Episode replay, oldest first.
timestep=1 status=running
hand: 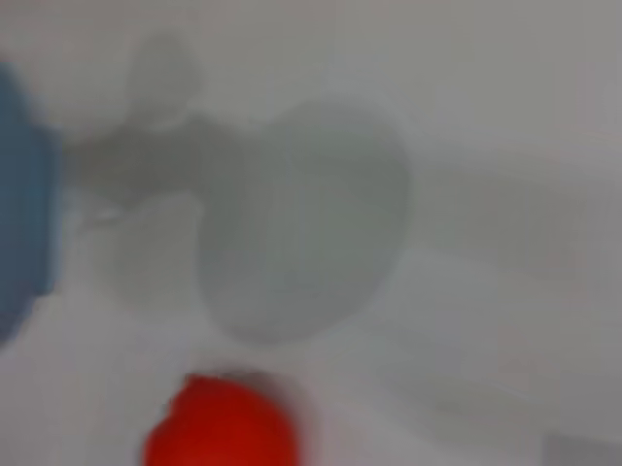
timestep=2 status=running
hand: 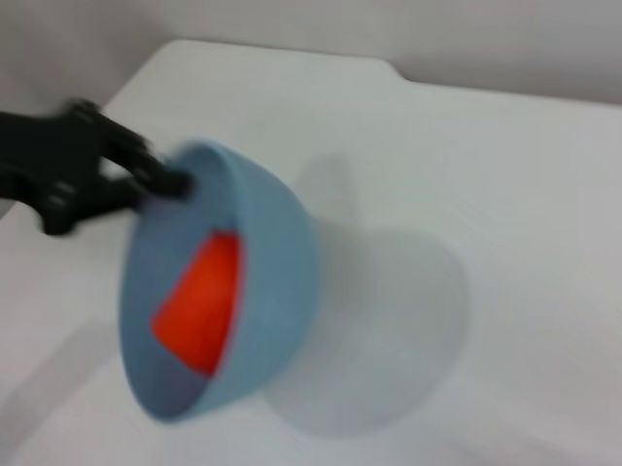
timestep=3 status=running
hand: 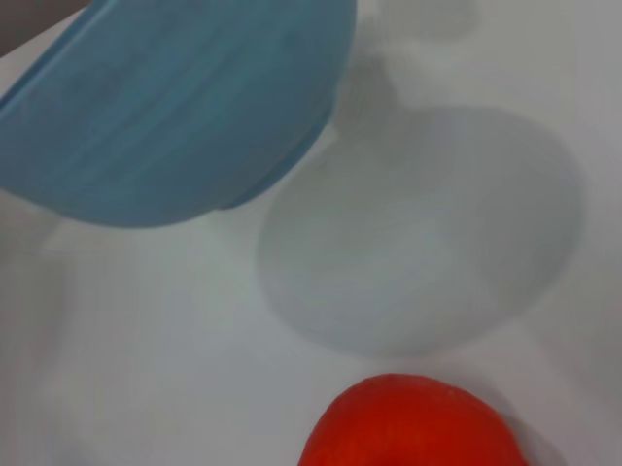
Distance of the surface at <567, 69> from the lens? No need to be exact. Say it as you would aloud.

two hundred ninety-five millimetres

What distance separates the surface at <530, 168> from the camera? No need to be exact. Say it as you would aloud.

two hundred sixty-six millimetres

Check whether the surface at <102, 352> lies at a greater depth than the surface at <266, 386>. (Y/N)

Y

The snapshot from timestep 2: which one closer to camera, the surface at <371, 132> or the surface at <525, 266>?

the surface at <525, 266>

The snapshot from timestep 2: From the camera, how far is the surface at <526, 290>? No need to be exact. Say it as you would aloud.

three hundred forty-three millimetres

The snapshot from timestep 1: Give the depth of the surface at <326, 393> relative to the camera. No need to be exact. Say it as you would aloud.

three hundred five millimetres

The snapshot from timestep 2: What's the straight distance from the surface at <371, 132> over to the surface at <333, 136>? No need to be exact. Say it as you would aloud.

thirty-seven millimetres

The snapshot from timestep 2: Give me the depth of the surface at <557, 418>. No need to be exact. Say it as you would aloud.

two hundred ninety-five millimetres

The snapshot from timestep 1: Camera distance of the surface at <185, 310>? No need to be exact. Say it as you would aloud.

three hundred seventy-three millimetres

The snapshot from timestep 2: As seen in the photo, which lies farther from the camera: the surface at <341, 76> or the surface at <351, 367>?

the surface at <341, 76>

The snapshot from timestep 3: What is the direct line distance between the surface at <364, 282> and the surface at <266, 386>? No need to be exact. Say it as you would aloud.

sixty-two millimetres

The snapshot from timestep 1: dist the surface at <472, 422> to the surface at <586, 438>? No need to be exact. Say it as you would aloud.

forty-six millimetres

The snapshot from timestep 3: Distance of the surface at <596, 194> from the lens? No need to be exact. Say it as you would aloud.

two hundred forty-seven millimetres

